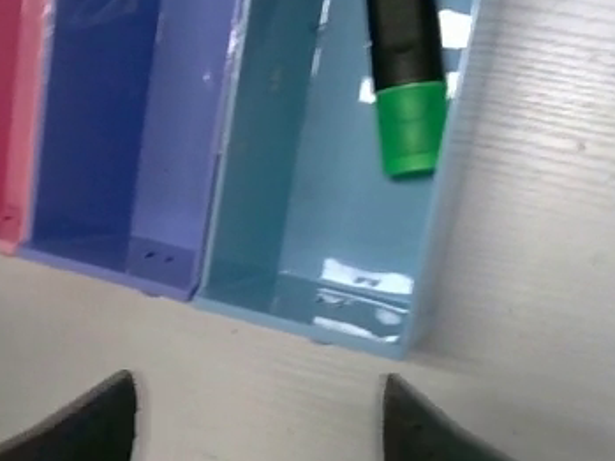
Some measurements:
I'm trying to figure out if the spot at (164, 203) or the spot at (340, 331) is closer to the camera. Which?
spot at (340, 331)

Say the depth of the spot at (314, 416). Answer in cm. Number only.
30.0

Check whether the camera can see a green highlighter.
Yep.

